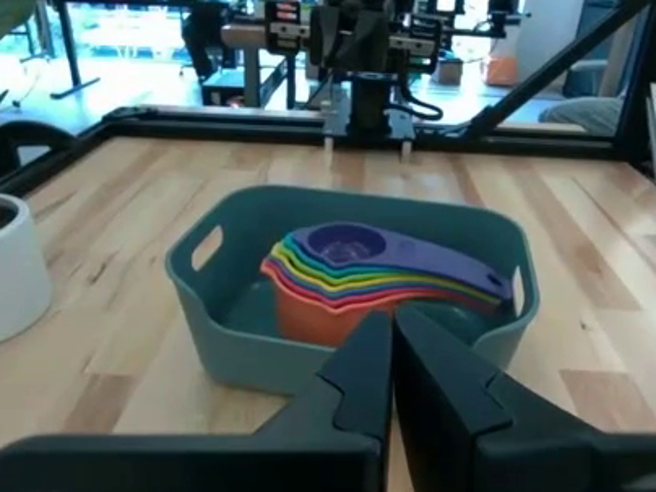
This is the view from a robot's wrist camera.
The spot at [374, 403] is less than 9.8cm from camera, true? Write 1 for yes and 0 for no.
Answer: 1
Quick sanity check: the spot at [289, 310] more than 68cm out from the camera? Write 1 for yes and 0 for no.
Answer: 0
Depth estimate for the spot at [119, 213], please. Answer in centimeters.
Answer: Roughly 56.3cm.
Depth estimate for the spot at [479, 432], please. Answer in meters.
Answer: The camera is 0.059m from the spot at [479, 432].
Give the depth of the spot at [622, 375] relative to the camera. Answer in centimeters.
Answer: It's 34.7cm away.
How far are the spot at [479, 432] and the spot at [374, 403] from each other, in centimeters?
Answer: Approximately 1.3cm.
